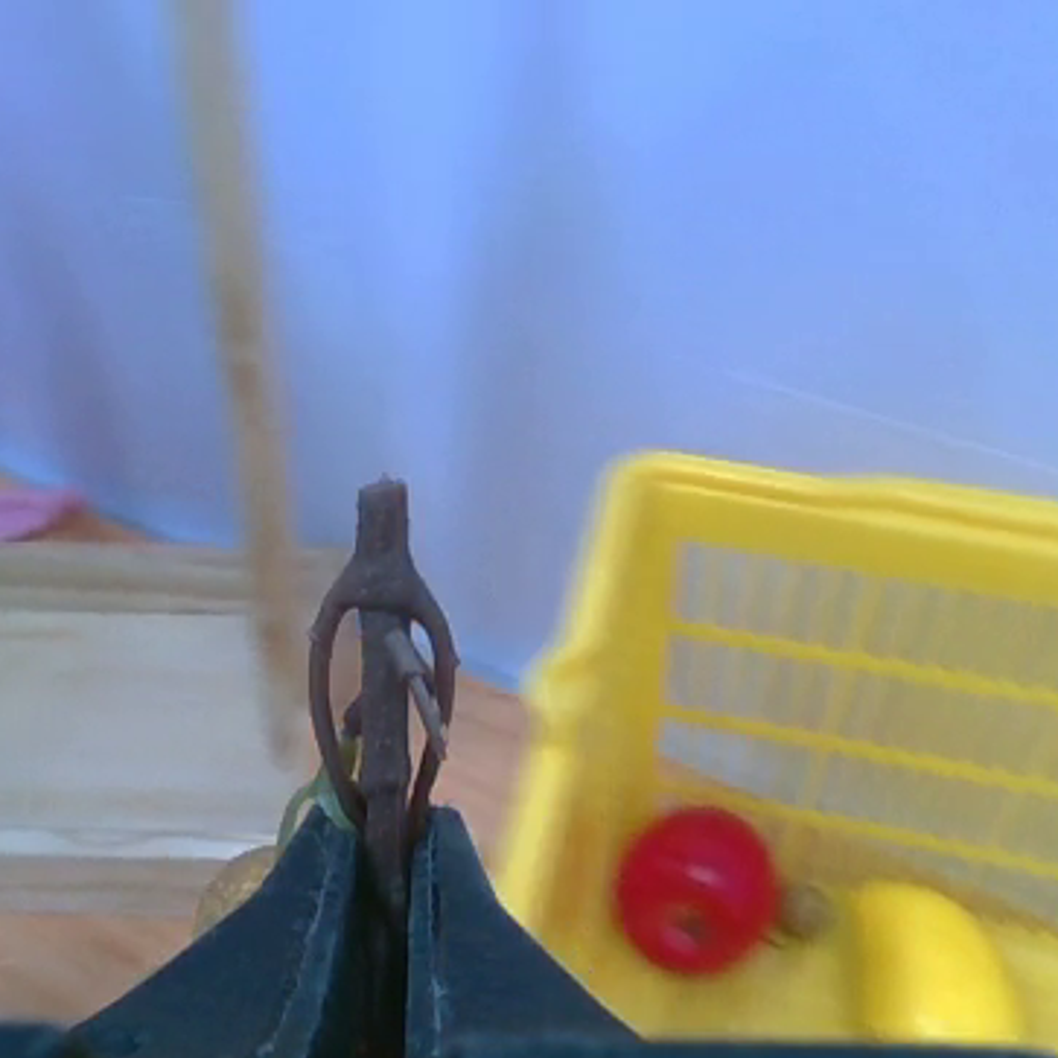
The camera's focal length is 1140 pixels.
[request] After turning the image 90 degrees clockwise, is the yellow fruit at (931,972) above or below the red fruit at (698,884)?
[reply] below
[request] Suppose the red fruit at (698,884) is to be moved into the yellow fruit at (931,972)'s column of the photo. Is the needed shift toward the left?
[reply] no
